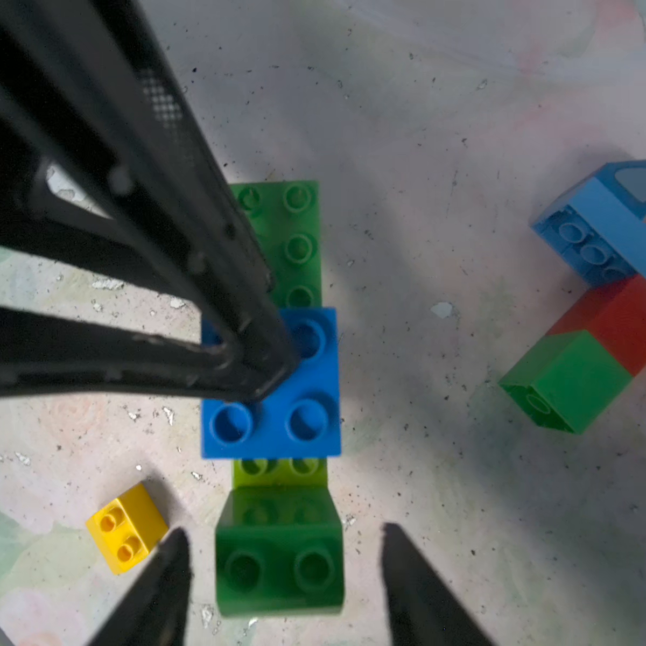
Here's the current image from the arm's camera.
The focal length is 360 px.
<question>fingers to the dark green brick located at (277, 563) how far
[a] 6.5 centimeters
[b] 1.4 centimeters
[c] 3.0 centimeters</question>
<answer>b</answer>
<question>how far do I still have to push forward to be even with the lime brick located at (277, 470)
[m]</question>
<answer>0.015 meters</answer>
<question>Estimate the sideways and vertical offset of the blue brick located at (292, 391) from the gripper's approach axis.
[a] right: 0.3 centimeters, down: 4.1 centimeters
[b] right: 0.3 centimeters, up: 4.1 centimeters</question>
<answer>b</answer>
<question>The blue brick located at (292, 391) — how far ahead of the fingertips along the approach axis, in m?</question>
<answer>0.005 meters</answer>
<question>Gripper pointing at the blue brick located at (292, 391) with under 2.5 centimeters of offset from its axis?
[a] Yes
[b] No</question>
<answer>b</answer>
